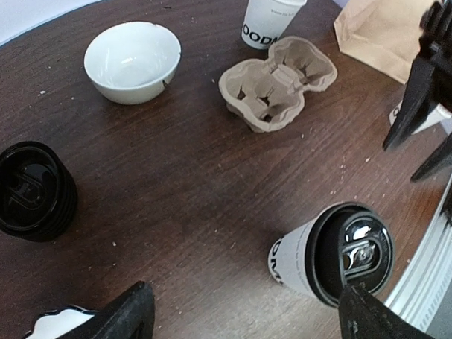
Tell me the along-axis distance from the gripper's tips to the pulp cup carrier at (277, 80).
Around 28.4 centimeters forward.
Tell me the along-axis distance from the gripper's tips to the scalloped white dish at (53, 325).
Around 1.4 centimeters forward.
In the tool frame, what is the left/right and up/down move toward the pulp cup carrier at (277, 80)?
To center the pulp cup carrier at (277, 80) on the tool axis, the gripper moves 4.0 centimeters to the right and 6.3 centimeters up.
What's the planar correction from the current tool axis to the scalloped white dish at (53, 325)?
Shift 17.3 centimeters to the left and 10.1 centimeters down.
